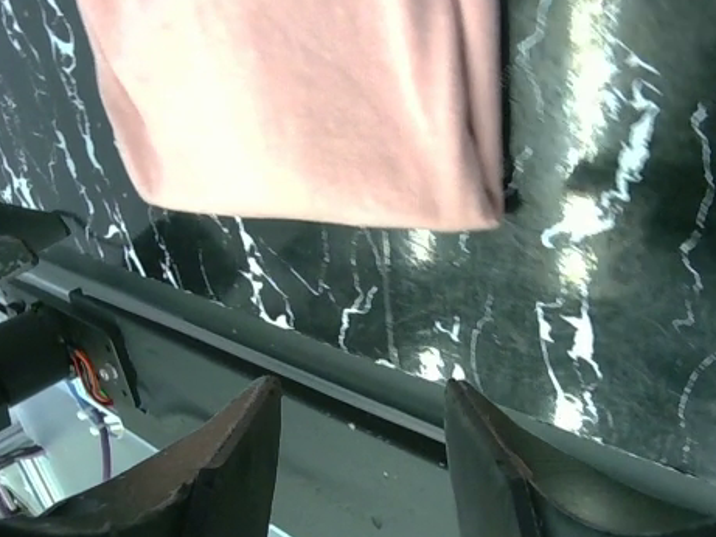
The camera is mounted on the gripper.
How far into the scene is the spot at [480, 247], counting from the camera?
0.203 meters.
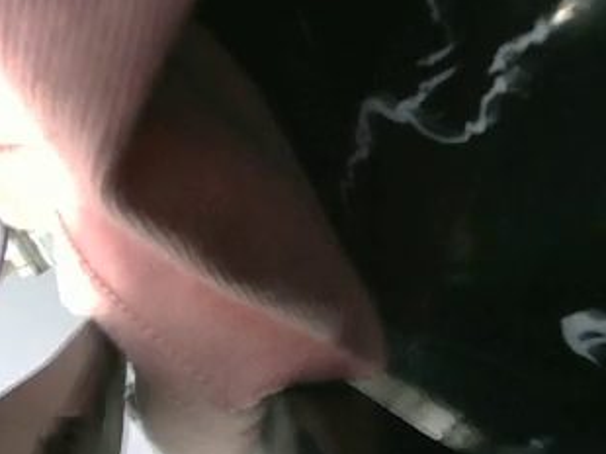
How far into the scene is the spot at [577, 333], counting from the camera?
0.066 meters.
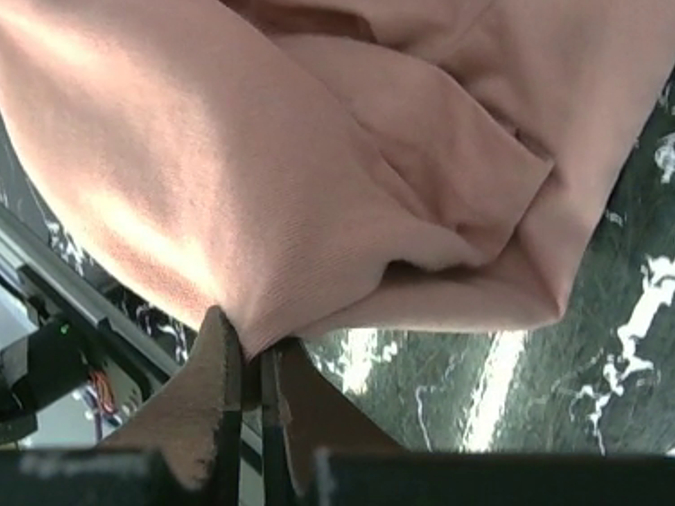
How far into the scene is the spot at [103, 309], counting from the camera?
0.549 meters.
